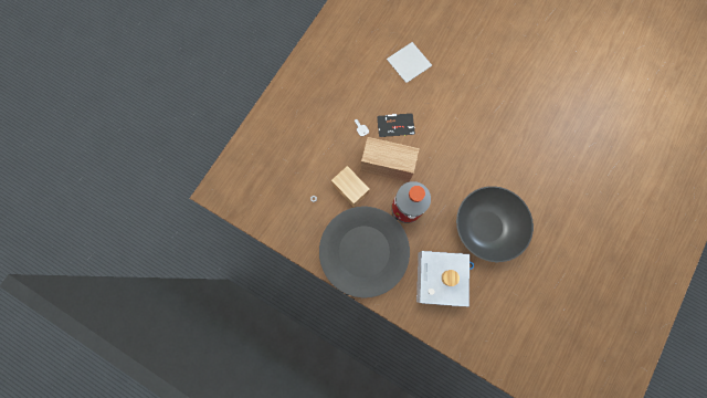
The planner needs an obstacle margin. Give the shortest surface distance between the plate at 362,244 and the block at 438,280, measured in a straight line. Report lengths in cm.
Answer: 2.1 cm
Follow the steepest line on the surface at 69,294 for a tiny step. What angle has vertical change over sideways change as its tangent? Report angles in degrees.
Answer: 90°
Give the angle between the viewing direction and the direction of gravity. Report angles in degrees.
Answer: 12°
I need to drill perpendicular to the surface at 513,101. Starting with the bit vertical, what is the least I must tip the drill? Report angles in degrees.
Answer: 0°
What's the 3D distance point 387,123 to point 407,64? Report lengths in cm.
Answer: 16.1 cm
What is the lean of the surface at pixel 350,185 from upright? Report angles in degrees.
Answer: 90°
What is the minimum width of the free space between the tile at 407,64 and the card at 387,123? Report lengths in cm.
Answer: 7.9 cm
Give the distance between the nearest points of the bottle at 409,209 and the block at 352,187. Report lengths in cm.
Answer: 5.7 cm
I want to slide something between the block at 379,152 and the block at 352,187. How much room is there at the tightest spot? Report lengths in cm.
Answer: 2.3 cm
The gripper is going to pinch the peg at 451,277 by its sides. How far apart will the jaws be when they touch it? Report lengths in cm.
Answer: 3.2 cm
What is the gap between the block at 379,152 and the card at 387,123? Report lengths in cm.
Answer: 3.5 cm
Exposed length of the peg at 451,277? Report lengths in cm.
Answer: 2.2 cm
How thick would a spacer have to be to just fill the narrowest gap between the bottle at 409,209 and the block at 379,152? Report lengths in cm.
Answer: 2.6 cm
